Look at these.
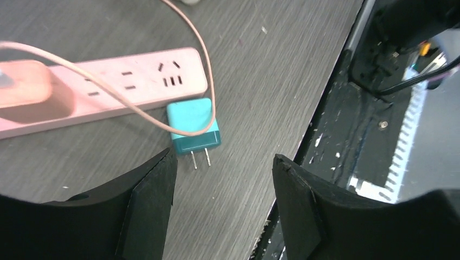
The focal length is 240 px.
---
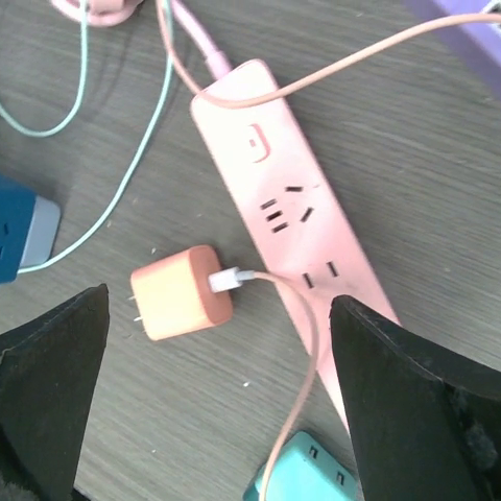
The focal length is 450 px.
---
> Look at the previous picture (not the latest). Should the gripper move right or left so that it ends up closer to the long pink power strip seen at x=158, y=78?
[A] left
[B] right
A
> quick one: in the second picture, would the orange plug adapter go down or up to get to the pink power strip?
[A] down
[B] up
B
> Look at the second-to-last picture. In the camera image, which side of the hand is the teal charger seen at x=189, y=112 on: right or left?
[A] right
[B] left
B
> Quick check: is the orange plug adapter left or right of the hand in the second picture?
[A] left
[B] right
A
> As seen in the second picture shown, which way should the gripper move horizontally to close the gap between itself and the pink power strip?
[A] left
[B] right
B
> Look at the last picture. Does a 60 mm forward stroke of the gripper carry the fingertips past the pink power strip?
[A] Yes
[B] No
B
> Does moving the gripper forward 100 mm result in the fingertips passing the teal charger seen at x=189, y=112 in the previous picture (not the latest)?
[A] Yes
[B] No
A
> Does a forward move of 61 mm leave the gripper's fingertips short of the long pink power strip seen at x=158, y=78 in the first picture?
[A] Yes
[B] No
A
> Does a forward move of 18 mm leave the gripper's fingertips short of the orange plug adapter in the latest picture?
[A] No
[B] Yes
B
